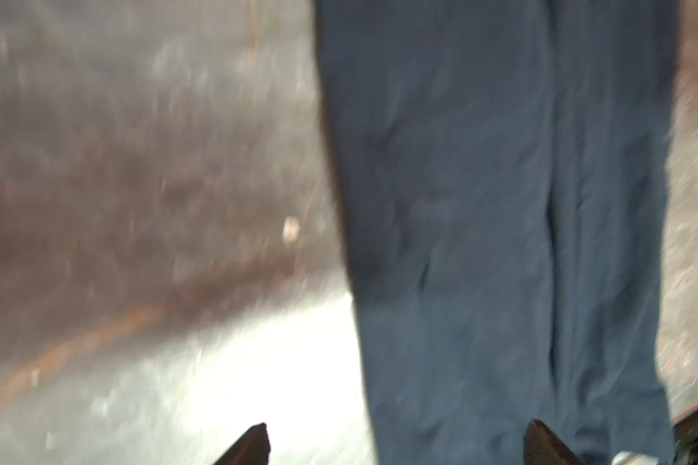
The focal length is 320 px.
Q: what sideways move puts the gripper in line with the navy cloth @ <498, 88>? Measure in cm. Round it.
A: 6 cm to the right, more or less.
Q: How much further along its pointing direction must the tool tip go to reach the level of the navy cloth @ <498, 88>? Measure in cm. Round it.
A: Around 13 cm forward.
